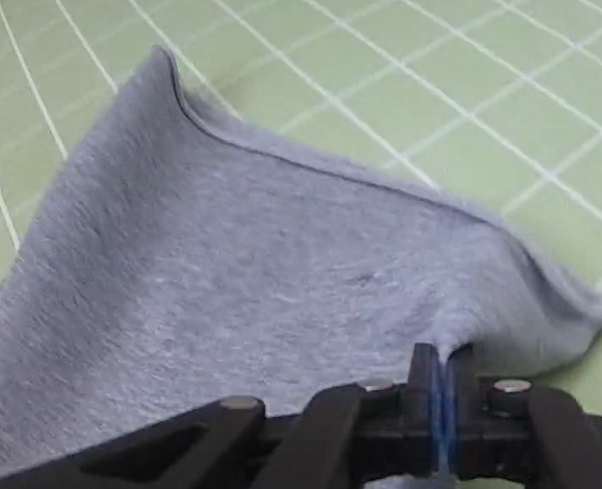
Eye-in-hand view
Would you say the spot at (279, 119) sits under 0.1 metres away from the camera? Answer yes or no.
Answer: No
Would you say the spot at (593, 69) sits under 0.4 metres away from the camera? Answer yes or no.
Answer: Yes
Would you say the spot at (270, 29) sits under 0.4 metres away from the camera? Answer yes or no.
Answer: Yes
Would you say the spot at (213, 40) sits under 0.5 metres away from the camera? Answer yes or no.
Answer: Yes
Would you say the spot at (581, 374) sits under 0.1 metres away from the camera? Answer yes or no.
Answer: No
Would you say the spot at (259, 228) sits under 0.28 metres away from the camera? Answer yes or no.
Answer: Yes
